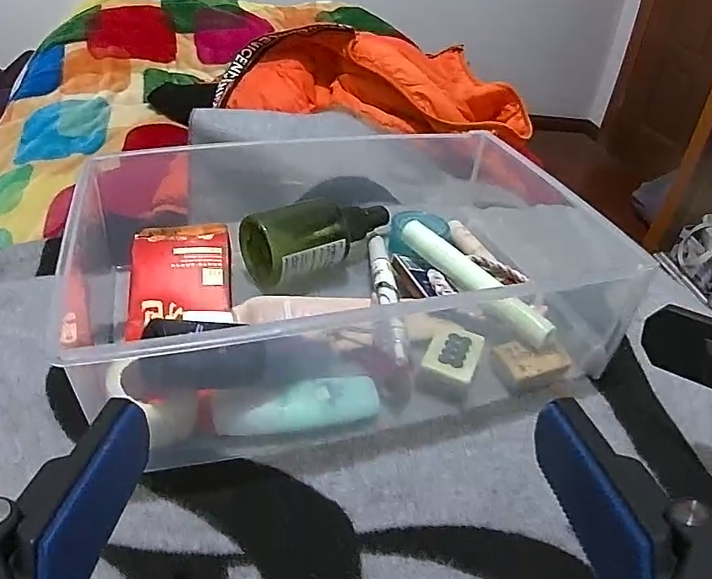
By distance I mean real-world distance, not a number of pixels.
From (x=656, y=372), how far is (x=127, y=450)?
28.4 centimetres

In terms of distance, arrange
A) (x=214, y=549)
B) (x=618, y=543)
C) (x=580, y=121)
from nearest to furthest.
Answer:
1. (x=618, y=543)
2. (x=214, y=549)
3. (x=580, y=121)

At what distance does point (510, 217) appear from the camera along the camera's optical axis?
1.047ft

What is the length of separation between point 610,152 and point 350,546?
2555mm

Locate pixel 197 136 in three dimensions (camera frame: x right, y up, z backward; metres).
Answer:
(-0.135, 0.129, -0.414)

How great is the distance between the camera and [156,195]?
275mm

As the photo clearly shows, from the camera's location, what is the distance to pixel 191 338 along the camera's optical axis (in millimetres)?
153

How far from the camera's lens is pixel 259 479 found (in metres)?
0.193

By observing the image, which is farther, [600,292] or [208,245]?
[208,245]

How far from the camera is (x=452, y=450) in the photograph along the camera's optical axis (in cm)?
21.5

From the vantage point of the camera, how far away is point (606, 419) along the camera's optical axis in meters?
0.234

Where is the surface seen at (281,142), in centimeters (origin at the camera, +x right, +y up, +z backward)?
(-4.2, 8.4, -28.4)

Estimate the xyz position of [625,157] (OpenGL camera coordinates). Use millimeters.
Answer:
(1292, 615, -2176)

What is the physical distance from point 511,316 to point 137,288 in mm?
182

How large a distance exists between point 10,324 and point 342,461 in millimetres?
190

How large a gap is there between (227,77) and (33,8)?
1.274 meters

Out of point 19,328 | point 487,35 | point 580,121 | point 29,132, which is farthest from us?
point 580,121

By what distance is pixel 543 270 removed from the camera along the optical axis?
297 millimetres

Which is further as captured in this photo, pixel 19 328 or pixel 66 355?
pixel 19 328

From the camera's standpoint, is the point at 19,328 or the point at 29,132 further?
the point at 29,132

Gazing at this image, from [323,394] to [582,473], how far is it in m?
0.115

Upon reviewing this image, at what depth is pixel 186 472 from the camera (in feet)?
0.623

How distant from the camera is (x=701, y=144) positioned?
117.6 cm
